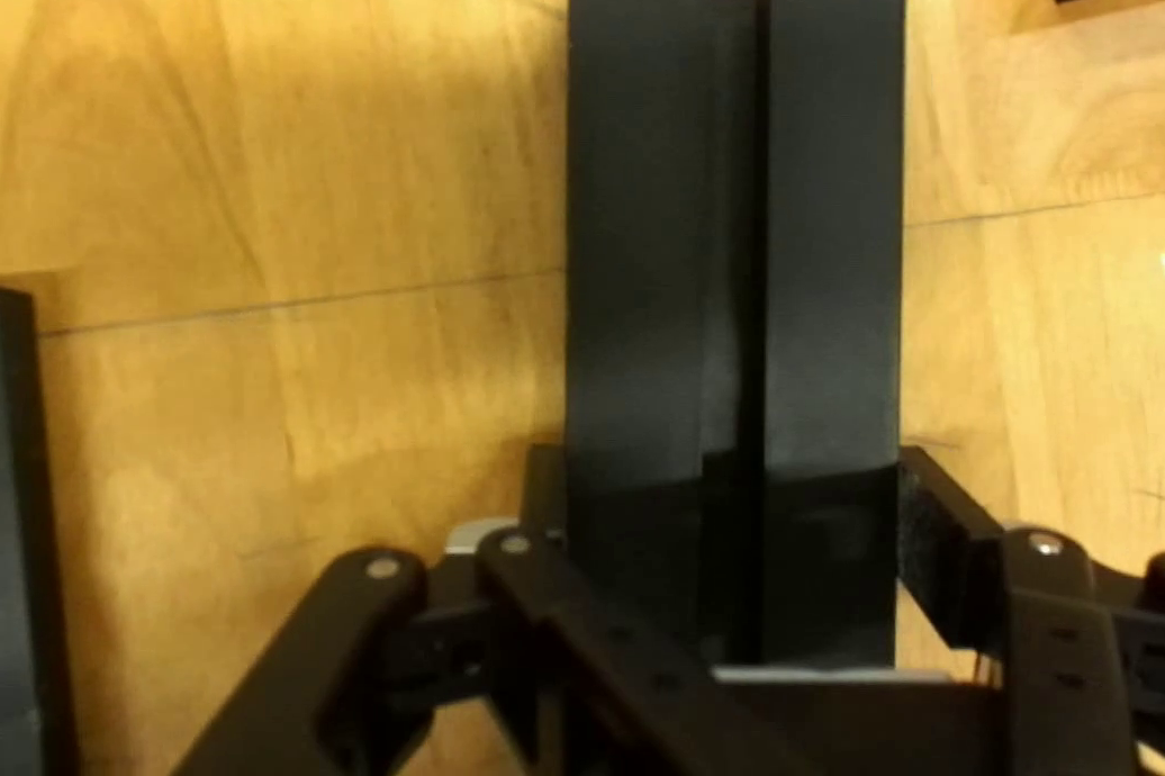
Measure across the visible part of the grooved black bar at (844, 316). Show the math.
True size ≈ 2.5 cm
Edge pixels: (767, 316), (899, 316)
Size in pixels = 899 - 767 = 132 px
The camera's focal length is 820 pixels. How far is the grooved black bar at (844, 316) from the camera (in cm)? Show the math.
Distance = focal length * true size / size in pixels = 820 * 2.5 / 132 = 15.5 cm
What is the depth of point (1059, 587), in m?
0.111
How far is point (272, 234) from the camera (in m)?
0.161
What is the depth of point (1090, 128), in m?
0.186
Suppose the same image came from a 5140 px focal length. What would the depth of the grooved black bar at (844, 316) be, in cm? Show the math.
Distance = focal length * true size / size in pixels = 5140 * 2.5 / 132 = 97.3 cm
